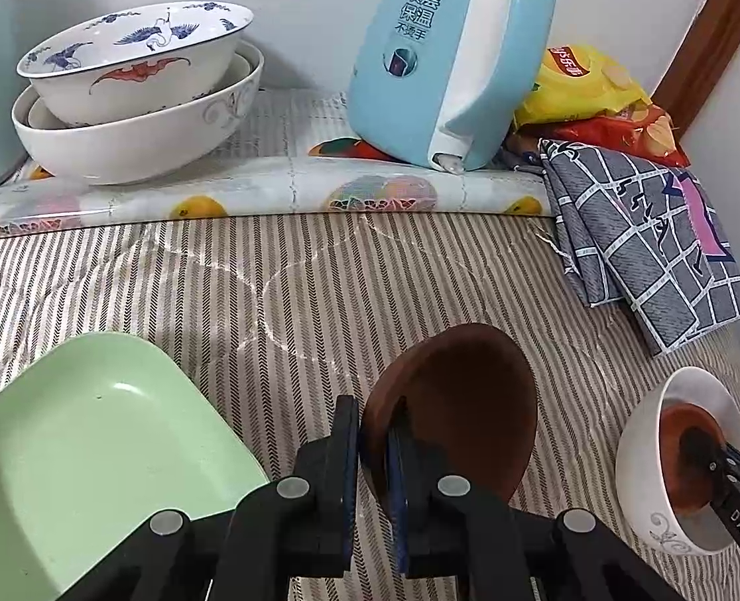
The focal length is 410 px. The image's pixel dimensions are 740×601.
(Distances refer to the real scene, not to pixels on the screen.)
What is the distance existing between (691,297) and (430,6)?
33.2 centimetres

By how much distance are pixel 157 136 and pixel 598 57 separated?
1.424 ft

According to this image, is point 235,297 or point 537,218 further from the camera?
point 537,218

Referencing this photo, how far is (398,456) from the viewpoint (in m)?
0.088

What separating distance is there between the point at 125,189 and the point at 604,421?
35.6cm

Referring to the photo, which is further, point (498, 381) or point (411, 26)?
point (411, 26)

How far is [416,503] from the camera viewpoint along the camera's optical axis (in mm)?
73

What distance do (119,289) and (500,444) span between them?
218 mm

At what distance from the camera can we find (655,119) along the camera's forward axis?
32.4cm

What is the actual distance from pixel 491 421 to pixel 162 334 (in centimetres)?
17.2

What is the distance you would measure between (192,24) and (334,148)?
0.175 m

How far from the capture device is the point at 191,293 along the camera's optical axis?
0.725ft

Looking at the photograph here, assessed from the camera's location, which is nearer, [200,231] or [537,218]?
[200,231]

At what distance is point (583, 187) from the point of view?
10.61 inches

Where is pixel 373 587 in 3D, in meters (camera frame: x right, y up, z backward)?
(0.002, -0.134, -0.156)

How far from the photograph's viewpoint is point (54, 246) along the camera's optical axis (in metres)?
0.214

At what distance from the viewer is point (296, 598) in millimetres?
146

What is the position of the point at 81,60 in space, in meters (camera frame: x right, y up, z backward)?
(-0.239, 0.201, -0.231)

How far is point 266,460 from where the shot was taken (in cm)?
18.0

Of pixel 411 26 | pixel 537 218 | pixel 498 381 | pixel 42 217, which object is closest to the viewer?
pixel 498 381

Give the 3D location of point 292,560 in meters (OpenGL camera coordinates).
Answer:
(-0.014, -0.048, -0.064)

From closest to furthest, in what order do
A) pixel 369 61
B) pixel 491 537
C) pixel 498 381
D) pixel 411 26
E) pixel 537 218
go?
1. pixel 491 537
2. pixel 498 381
3. pixel 411 26
4. pixel 369 61
5. pixel 537 218

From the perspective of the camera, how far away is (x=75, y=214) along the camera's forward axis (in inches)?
8.40
